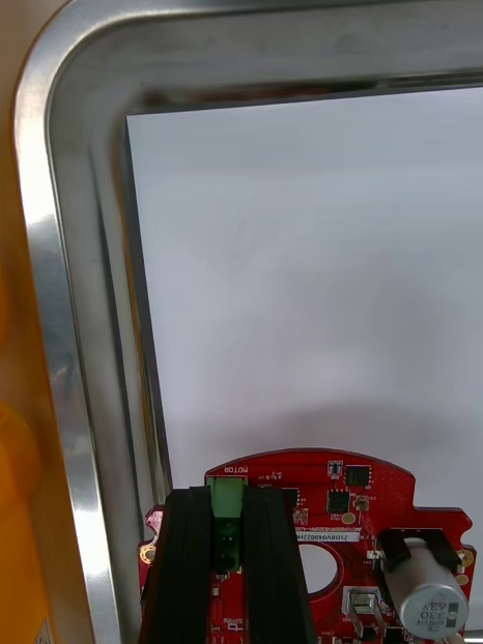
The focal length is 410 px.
**Which sits further from the lens, pixel (290, 216) or pixel (469, 12)? Answer in JSON.**
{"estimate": "pixel (290, 216)"}

**what depth is pixel (325, 466) at
I need it in cm. Answer in JSON.**
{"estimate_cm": 11.6}

**Tell me which of pixel (149, 207) and pixel (39, 165) is more distant from the lens. Answer in JSON.**
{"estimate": "pixel (149, 207)"}

**Can you tell how far pixel (194, 205) is from the camera (cm)? Answer in JSON.**
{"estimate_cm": 13.4}

**Compute the depth of pixel (123, 96) in camera coordinates. I need it in cm. Answer in JSON.**
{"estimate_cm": 11.9}

